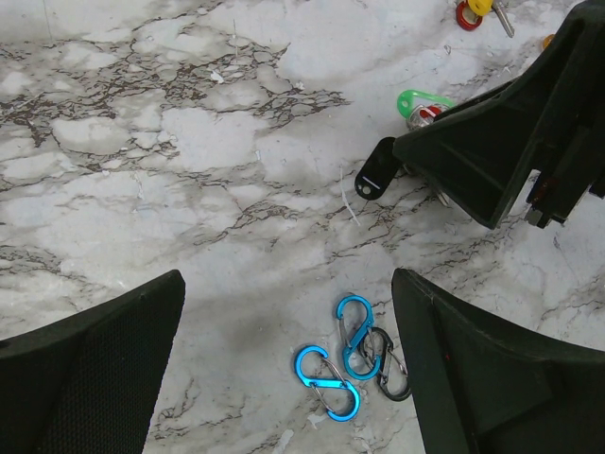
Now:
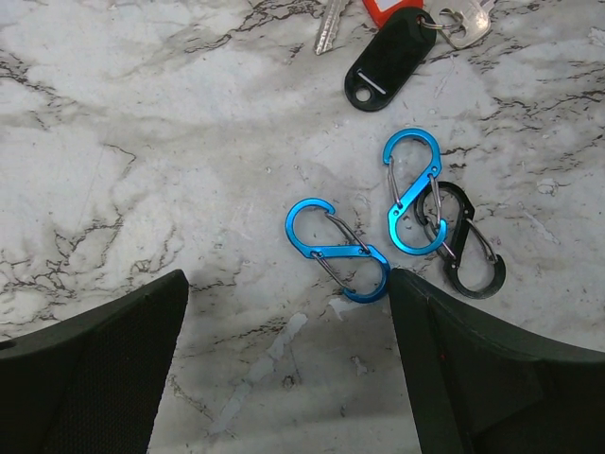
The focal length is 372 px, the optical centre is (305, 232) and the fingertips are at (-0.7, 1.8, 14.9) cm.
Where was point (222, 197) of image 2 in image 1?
[228, 352]
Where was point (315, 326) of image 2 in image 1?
[299, 437]
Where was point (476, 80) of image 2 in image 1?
[387, 257]
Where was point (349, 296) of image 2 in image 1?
[330, 416]
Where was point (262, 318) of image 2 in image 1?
[262, 438]
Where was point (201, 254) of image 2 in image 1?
[214, 397]
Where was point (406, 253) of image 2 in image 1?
[357, 379]
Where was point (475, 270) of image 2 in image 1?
[396, 381]
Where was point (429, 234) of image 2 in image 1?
[368, 363]
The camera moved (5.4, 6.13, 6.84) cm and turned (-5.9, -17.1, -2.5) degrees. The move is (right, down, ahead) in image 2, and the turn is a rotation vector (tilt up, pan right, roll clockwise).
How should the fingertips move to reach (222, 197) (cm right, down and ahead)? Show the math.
Match in image 1: (228, 352)
Lens distortion: small
With the camera's turn undone = (228, 352) rotated by (5.9, 17.1, 2.5) degrees = (337, 308)
Parallax in x = 337 - 222 = 115 px
Pixels from centre = 337 - 305 = 32 px
Depth = (focal length · move right - pixels from centre · move ahead) / parallax = (372 · 5.4 - 32 · 6.84) / 115 = (2008.8 - 218.88) / 115 = 1789.92 / 115 = 15.6 cm
Right of the camera = (x - centre x) · depth / focal length = (222 - 305) · 15.6 / 372 = -3.5 cm
Down from the camera = (y - centre y) · depth / focal length = (197 - 232) · 15.6 / 372 = -1.5 cm
From the fingertips = (right, down, depth) - fingertips = (-3.5, -1.5, 15.6) - (-0.7, 1.8, 14.9) = (-2.8, -3.3, 0.7) cm
Between the fingers? no
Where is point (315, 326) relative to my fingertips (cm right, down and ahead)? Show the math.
Match in image 1: (299, 437)
Lens distortion: small
With the camera's turn undone = (299, 437) rotated by (5.9, 17.1, 2.5) degrees = (402, 398)
Parallax in x = 402 - 315 = 87 px
Pixels from centre = 402 - 305 = 97 px
Depth = (focal length · move right - pixels from centre · move ahead) / parallax = (372 · 5.4 - 97 · 6.84) / 87 = (2008.8 - 663.48) / 87 = 1345.32 / 87 = 15.5 cm
Right of the camera = (x - centre x) · depth / focal length = (315 - 305) · 15.5 / 372 = 0.4 cm
Down from the camera = (y - centre y) · depth / focal length = (326 - 232) · 15.5 / 372 = 3.9 cm
From the fingertips = (right, down, depth) - fingertips = (0.4, 3.9, 15.5) - (-0.7, 1.8, 14.9) = (1.1, 2.1, 0.6) cm
Between the fingers? maybe
